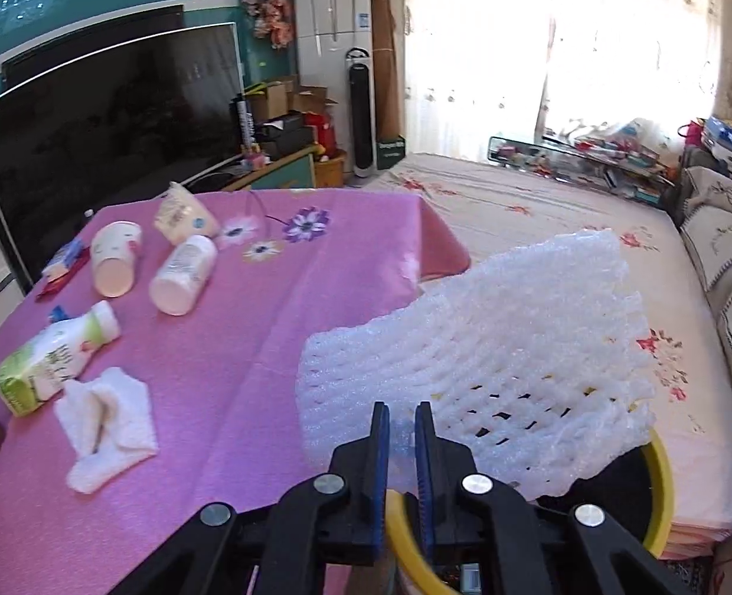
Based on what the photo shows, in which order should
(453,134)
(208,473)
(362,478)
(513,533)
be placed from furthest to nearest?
(453,134) → (208,473) → (362,478) → (513,533)

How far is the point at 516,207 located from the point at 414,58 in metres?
1.60

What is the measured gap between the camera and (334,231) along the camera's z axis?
400mm

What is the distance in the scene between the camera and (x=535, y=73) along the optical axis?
201.3 centimetres

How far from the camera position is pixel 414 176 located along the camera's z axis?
2.02 metres

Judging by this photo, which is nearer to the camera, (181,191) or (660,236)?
(181,191)

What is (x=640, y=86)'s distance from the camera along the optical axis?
1.62 metres

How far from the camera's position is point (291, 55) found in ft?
7.04

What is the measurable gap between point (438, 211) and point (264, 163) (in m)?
0.98

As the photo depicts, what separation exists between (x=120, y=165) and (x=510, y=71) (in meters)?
2.50

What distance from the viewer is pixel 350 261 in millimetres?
356

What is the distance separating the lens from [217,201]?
1.576 feet

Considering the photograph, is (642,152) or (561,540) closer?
(561,540)

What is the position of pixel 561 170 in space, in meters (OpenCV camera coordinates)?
(1.242, -0.854, 2.012)

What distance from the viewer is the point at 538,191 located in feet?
5.96

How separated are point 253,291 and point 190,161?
1788 millimetres

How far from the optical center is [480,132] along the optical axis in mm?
2443

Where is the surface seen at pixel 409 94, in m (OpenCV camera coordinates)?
(0.302, -1.599, 2.512)

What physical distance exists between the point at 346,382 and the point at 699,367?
1.23m

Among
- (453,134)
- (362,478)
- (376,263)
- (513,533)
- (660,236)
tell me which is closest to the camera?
(513,533)

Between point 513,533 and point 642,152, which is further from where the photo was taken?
point 642,152

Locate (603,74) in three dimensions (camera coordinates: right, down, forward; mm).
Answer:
(1567, -1591, 1743)

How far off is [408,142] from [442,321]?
9.442 feet
